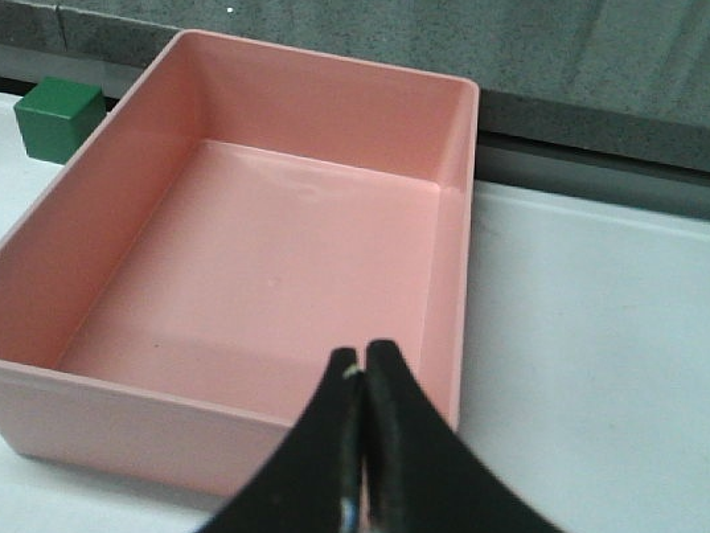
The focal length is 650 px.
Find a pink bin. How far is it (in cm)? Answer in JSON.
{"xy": [262, 214], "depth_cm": 51.4}
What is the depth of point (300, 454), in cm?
7.9
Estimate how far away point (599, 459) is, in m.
0.398
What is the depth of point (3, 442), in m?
0.360
